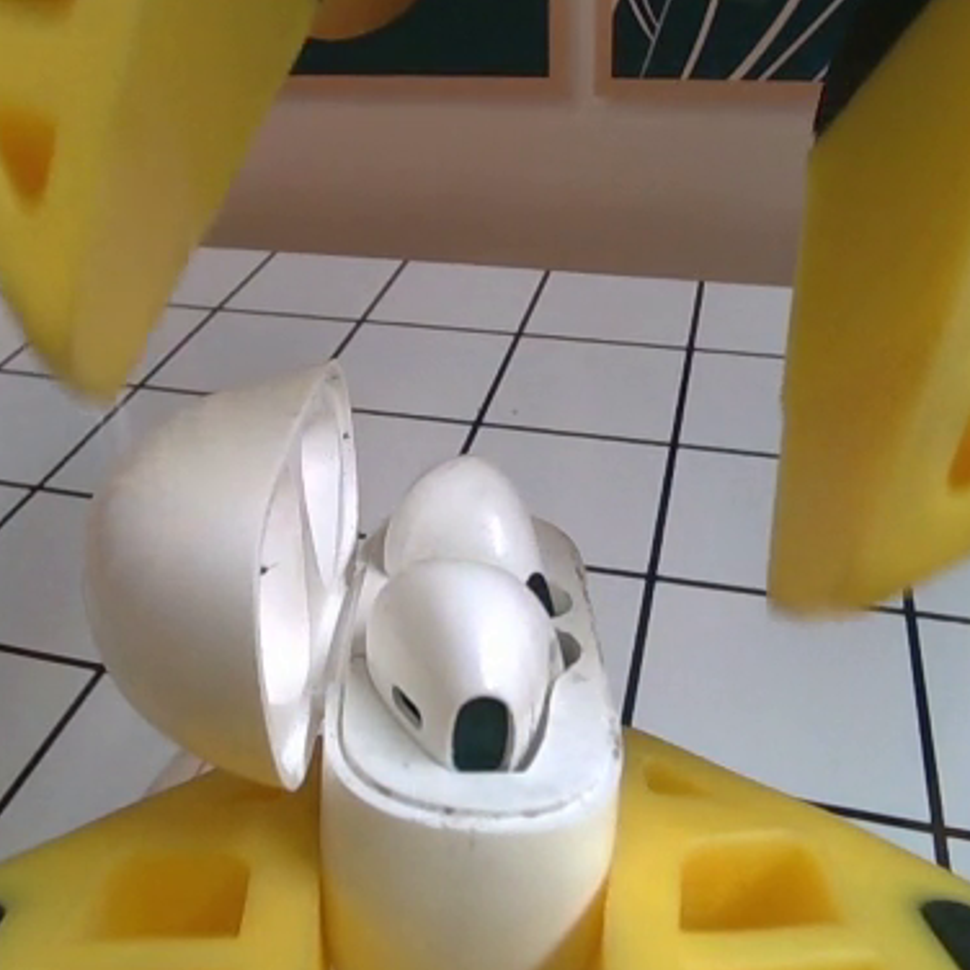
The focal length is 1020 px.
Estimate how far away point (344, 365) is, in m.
0.593
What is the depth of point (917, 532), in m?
0.066
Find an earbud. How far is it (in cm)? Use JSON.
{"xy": [463, 641], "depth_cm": 6.7}
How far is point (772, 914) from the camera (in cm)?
7.0
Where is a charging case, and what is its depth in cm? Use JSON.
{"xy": [233, 571], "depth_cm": 6.4}
